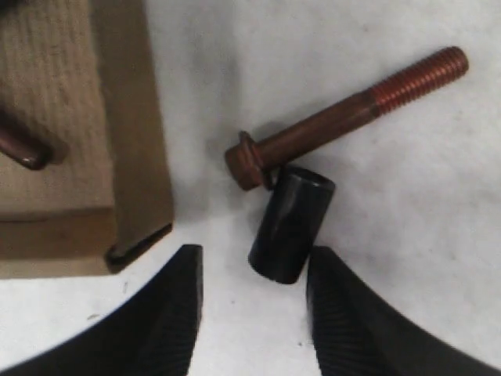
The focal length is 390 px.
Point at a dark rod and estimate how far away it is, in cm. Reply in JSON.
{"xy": [23, 148], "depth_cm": 13.7}
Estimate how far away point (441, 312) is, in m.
0.127
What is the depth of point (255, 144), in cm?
12.2
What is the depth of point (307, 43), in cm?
12.3
